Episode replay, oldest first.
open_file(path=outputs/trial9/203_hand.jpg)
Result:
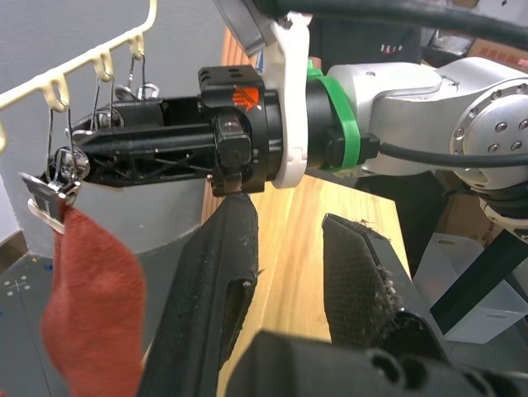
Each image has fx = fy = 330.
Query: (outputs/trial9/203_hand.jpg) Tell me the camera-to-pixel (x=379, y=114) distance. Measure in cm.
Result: 16.2 cm
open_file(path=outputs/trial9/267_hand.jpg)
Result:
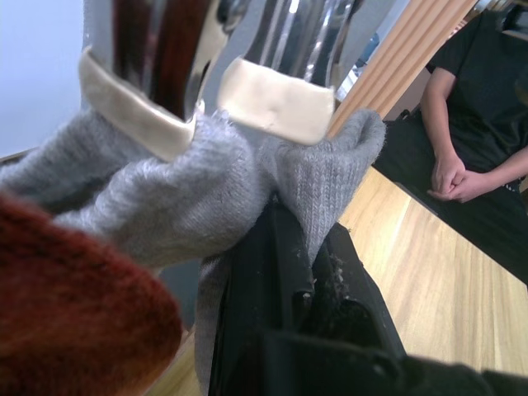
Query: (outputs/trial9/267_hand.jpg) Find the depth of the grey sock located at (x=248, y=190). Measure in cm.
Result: 6.7 cm
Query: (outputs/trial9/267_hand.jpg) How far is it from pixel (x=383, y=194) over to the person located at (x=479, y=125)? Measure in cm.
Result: 69.4 cm
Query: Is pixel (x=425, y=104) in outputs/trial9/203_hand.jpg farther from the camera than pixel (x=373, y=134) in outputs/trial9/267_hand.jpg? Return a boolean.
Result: true
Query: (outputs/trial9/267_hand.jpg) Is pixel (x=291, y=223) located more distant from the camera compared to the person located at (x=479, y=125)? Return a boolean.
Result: false
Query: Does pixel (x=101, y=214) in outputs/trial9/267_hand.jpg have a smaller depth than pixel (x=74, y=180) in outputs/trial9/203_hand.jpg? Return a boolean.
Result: true
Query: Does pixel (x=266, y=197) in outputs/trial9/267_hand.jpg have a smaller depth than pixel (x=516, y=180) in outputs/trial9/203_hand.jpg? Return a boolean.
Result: true
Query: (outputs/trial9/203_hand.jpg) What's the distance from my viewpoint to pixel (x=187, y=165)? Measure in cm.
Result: 13.9 cm
